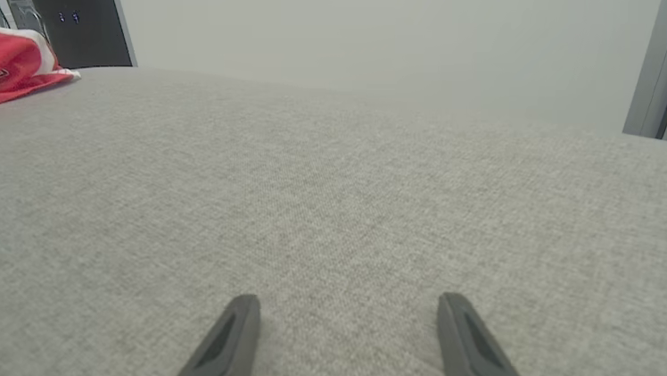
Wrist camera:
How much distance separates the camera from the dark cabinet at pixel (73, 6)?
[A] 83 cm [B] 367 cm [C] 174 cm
[C] 174 cm

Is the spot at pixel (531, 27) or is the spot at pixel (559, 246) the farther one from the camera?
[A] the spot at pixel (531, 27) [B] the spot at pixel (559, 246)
[A] the spot at pixel (531, 27)

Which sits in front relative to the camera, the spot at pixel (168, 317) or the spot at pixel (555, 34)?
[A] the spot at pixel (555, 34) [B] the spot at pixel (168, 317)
[B] the spot at pixel (168, 317)

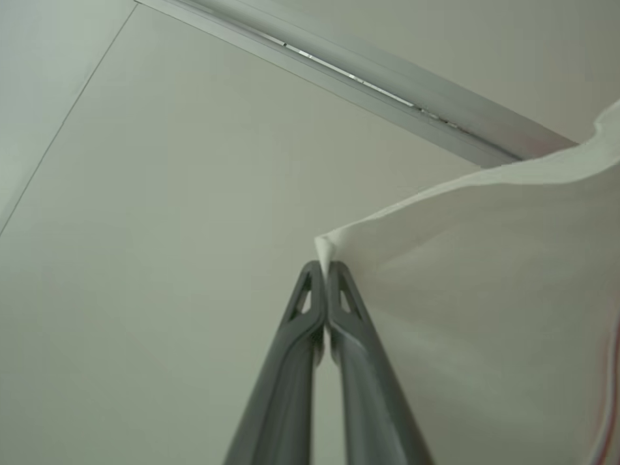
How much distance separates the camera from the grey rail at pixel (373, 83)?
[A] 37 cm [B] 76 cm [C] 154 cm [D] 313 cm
[A] 37 cm

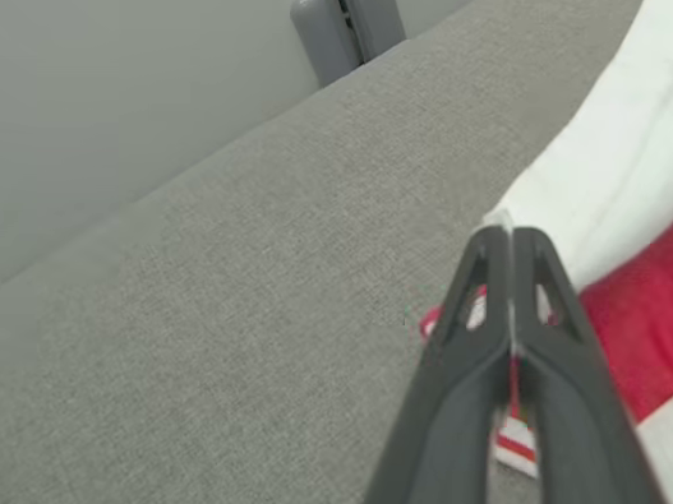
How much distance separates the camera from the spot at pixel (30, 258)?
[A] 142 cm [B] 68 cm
[B] 68 cm

